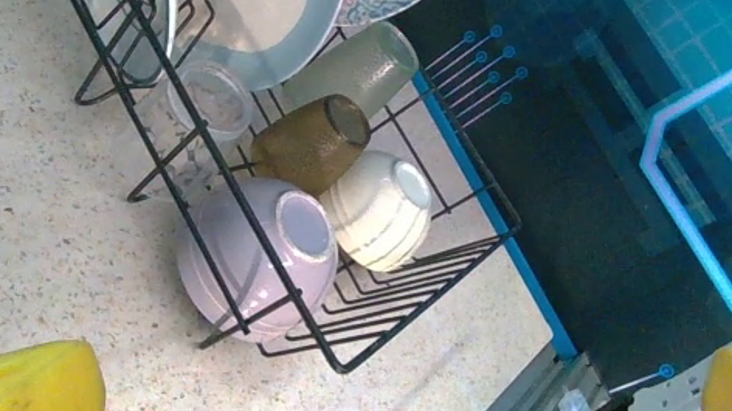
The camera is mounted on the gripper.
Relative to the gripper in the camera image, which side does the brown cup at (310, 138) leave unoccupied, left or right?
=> Right.
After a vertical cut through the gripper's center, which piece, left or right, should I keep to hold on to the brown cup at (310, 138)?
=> Left.
